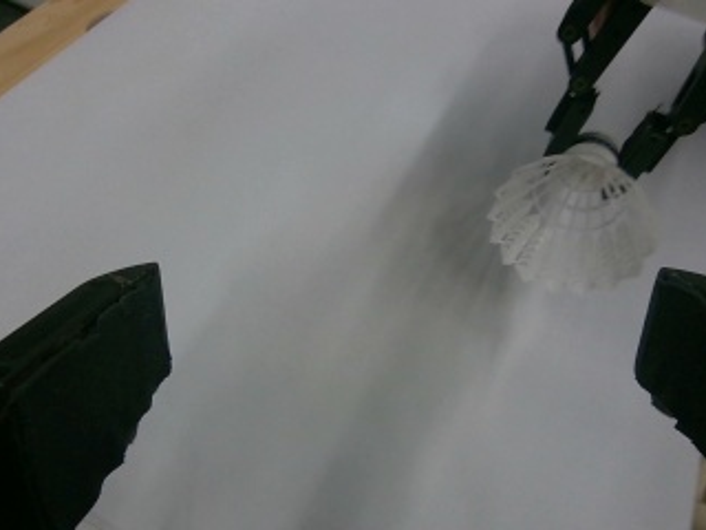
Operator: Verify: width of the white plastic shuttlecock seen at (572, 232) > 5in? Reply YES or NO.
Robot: NO.
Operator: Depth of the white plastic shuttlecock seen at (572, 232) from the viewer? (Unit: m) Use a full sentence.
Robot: From where the picture was taken, the white plastic shuttlecock seen at (572, 232) is about 0.220m away.
